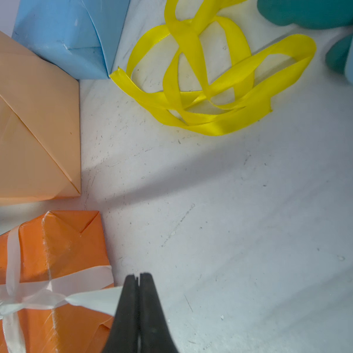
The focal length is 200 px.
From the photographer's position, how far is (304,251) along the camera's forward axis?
6.87 inches

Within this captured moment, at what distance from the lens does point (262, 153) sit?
0.191 meters

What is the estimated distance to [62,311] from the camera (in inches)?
6.09

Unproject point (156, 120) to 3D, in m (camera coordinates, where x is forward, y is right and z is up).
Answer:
(0.217, -0.024, 0.058)

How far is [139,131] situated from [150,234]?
0.113 meters

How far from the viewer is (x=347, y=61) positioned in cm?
16.1

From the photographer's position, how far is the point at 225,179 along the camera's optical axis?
19.8 cm

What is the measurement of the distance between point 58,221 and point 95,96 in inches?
6.79

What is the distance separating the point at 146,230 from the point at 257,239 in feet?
0.349

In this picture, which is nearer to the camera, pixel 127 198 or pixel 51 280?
pixel 51 280

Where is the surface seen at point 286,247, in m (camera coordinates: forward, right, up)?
(0.178, 0.084, -0.052)

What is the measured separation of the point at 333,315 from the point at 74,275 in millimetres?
204

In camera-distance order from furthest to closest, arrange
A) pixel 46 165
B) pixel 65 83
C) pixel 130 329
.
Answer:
pixel 65 83 > pixel 46 165 > pixel 130 329

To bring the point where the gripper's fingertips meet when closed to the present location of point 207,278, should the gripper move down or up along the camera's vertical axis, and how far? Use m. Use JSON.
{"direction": "down", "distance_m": 0.039}

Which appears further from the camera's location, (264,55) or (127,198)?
(127,198)

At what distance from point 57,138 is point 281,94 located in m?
0.241

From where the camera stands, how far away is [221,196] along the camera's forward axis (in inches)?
7.79

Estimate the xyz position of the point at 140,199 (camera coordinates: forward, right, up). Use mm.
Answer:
(226, -44, -25)

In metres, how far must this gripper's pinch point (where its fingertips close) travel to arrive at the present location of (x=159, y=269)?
0.123

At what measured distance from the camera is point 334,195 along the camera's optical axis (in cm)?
17.3

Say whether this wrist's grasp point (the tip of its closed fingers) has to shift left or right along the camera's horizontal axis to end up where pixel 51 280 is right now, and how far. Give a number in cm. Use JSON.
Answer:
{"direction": "left", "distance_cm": 9.0}

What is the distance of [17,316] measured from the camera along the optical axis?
0.538 feet

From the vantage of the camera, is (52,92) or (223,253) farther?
(52,92)

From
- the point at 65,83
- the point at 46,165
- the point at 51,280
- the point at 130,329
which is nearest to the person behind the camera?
the point at 130,329

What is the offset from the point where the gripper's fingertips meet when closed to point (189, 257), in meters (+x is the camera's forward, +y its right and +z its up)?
(0.107, 0.030, -0.025)

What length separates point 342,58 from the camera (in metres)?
0.168

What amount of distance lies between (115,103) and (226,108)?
0.477ft
